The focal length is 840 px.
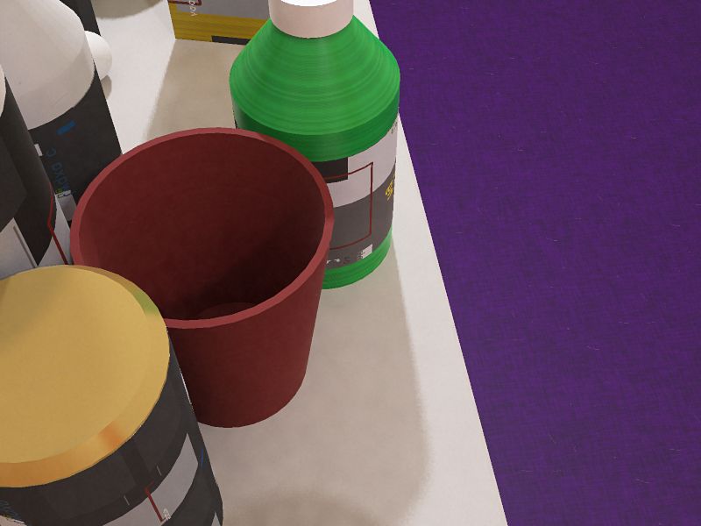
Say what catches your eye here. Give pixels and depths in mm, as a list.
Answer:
- bottle (329, 117): 301 mm

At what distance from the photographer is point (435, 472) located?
1.066ft

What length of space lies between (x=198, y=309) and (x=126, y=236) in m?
0.063

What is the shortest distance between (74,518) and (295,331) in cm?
9.9

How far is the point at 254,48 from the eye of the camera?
30.8 centimetres

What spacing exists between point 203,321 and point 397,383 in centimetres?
11.7

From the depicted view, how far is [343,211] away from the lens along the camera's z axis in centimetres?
33.9

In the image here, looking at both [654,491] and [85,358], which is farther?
[654,491]

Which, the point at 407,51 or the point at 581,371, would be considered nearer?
the point at 581,371

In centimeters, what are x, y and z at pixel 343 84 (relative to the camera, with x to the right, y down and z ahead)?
(-0.3, -6.4, 30.0)

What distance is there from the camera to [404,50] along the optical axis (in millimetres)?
1699

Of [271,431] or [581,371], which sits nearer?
[271,431]

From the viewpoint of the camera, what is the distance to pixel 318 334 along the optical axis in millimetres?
364

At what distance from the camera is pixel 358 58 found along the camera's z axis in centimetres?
30.2

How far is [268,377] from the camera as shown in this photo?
0.999ft

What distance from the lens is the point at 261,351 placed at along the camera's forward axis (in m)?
0.283

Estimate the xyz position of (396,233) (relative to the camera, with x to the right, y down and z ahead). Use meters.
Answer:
(0.022, -0.014, 0.398)

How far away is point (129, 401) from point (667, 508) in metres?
1.067
